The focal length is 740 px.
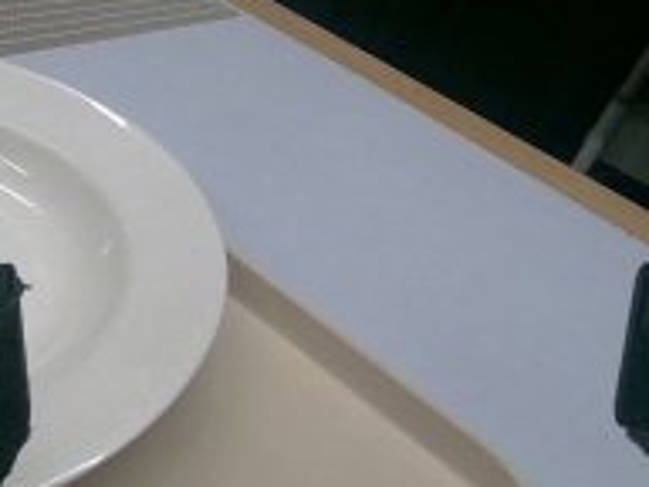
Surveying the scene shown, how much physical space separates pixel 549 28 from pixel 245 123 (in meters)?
1.428

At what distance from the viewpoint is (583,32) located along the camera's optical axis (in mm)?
1632

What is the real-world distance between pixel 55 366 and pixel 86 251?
54mm

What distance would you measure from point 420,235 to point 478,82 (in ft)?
4.820

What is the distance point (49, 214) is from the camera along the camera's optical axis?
0.834ft

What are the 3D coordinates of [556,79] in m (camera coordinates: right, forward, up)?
(0.513, 1.701, 0.367)

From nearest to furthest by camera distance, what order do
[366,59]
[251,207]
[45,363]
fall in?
[45,363]
[251,207]
[366,59]

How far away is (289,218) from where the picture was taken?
1.072 ft

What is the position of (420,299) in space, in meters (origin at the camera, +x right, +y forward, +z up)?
(0.040, 0.313, -0.023)

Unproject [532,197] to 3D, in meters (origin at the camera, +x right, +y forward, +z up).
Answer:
(0.116, 0.427, 0.026)

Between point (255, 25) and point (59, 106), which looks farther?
point (255, 25)

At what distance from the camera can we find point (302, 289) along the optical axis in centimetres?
29.0

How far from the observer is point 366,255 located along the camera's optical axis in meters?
0.325

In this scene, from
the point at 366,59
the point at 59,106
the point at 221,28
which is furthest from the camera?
the point at 366,59

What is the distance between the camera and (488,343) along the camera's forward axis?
0.304 m

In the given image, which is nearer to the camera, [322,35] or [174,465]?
[174,465]

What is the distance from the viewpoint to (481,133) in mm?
514

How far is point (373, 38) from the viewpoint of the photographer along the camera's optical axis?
166.5cm

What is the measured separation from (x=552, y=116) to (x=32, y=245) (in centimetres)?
164.2

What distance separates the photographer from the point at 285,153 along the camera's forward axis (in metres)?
0.373

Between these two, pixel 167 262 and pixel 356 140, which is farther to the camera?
pixel 356 140

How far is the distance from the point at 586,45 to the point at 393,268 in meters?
1.489

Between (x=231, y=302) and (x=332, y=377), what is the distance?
45 millimetres
